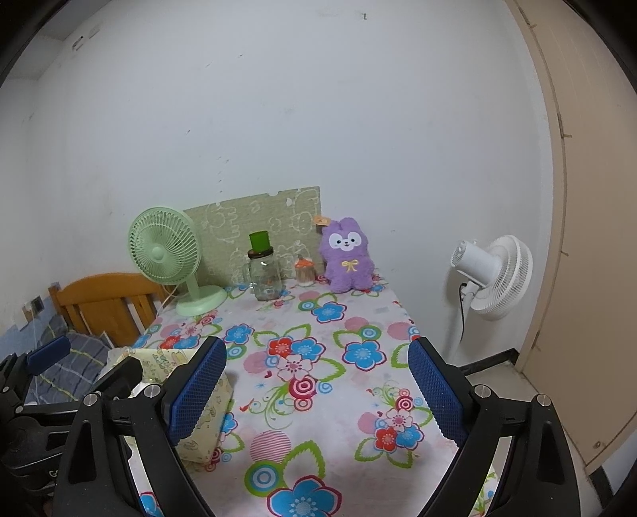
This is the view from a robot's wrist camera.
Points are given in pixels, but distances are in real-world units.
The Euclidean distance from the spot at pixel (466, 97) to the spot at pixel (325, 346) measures 0.921m.
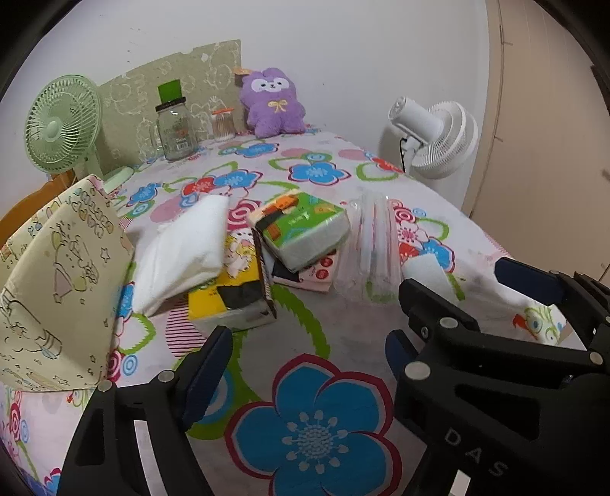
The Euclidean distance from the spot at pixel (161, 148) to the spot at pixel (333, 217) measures 0.615m.
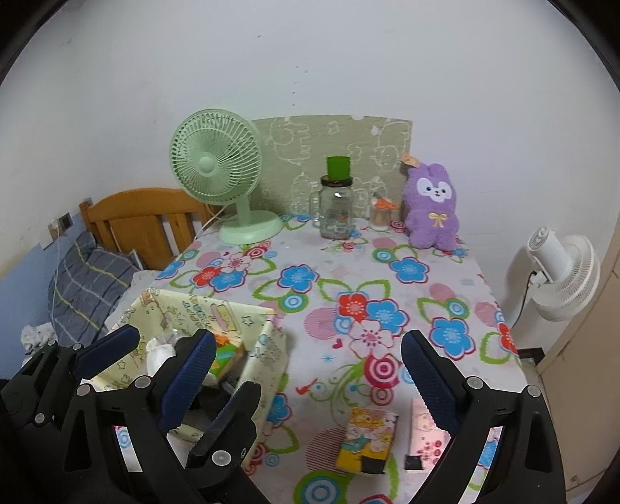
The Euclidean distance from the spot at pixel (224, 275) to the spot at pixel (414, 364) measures 0.426m.
